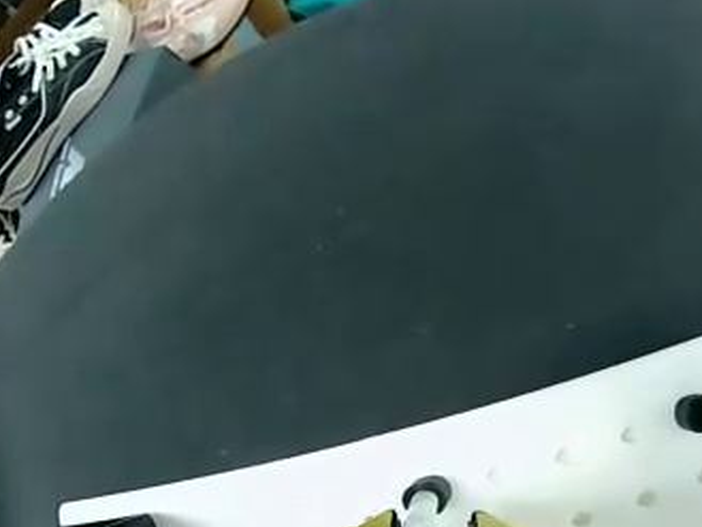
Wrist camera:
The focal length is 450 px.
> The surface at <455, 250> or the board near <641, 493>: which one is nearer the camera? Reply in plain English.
The board near <641, 493> is nearer the lens.
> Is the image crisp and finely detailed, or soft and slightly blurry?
Soft and slightly blurry
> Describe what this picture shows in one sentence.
A gripper's yellow tips are at a white board with round dark spots on a dark grey surface, with shoes visible in the top left corner.
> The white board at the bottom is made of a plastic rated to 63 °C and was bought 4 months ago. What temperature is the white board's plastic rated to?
63 °C
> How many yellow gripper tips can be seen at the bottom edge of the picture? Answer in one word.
Two
